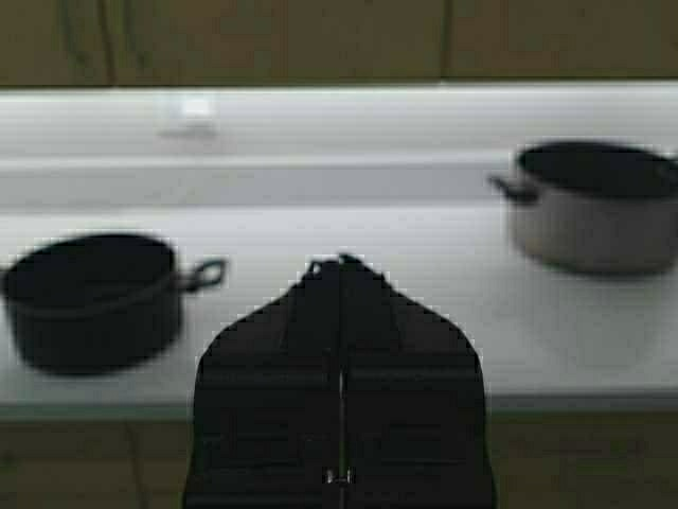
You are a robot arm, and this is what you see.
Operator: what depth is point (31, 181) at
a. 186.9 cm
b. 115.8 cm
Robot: b.
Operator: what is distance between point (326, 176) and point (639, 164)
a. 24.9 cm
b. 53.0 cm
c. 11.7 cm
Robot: b.
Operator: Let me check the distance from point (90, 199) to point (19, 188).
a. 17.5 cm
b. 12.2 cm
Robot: b.
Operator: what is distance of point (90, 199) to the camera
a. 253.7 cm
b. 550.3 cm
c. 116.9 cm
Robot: c.
